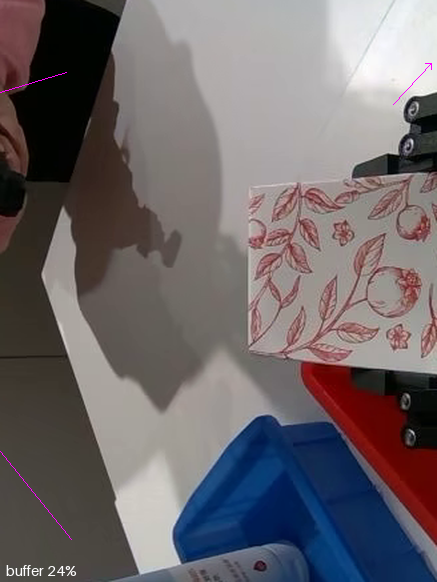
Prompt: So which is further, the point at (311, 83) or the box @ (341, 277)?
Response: The point at (311, 83).

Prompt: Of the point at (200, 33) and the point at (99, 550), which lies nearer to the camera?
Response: The point at (200, 33).

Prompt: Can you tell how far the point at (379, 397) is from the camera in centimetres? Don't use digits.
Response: Thirty-three centimetres.

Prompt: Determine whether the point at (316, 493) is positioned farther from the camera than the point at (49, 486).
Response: No.

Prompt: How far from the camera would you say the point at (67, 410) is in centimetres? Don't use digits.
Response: One hundred forty-nine centimetres.

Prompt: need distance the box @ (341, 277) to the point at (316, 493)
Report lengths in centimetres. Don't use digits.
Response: Twenty-two centimetres.

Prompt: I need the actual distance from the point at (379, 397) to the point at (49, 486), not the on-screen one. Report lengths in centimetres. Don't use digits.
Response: One hundred twenty-one centimetres.

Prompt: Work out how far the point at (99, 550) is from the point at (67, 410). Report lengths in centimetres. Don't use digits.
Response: Thirty-nine centimetres.

